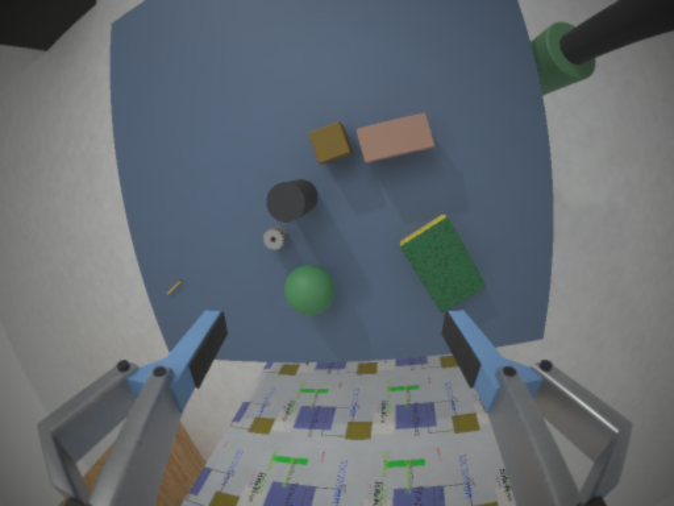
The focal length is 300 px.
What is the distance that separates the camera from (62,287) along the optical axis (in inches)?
57.26

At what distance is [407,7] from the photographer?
0.990 feet

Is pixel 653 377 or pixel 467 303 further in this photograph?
pixel 653 377

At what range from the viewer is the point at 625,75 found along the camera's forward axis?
2.182 feet

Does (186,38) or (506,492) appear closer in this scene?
(186,38)

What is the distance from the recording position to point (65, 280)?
1.424 meters

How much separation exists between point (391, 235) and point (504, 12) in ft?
1.200

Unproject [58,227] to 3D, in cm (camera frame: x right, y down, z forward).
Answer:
(-173.5, -16.0, 131.4)

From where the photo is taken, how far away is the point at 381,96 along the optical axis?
346mm

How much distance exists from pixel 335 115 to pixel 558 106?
3.167ft

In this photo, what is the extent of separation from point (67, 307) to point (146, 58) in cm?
205.0

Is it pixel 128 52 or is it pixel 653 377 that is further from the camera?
pixel 653 377

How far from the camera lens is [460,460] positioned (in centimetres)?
49.5

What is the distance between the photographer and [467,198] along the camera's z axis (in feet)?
1.194

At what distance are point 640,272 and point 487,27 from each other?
1.357 meters

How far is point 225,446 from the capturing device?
62.1 cm

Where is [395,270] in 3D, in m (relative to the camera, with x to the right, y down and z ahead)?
(0.080, 0.024, 0.407)
